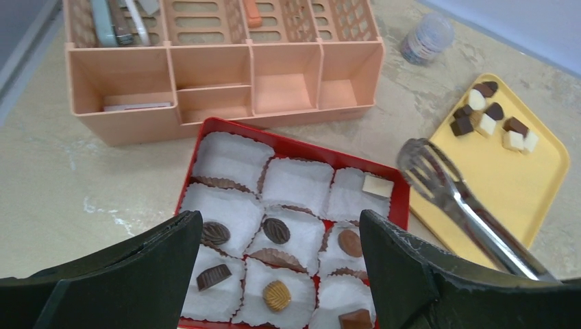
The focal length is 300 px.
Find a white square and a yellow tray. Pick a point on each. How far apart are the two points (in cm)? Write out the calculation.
White square: pixel (377, 185), depth ≈ 38.2 cm
Yellow tray: pixel (521, 185), depth ≈ 47.2 cm
Difference in the image plane ≈ 25.9 cm
Depth difference = 47.2 − 38.2 = 9.0 cm
Straight-line distance = √(difference in the image plane² + depth difference²) = √(25.9² + 9.0²) = 27.4 cm
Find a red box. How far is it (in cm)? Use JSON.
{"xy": [401, 202], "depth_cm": 35.7}
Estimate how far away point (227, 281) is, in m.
0.312
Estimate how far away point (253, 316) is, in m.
0.306
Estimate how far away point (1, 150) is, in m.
0.295
